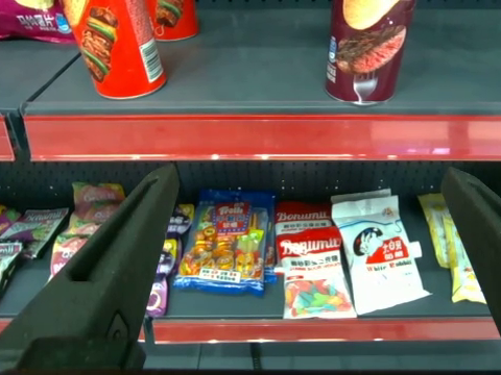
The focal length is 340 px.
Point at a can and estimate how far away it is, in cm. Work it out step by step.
Position in the image: (368, 21)
Edge pixels: (329, 47), (402, 54)
Span in pixels = sqrt((402 - 329)^2 + (54 - 47)^2) = 73 px
Real span: about 6.1 cm
Distance from the camera = focal length * real span / span in pixels = 340 * 6.1 / 73 = 28.4 cm
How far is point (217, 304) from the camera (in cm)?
60.3
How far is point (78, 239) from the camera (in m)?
0.662
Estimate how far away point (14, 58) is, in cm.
38.8
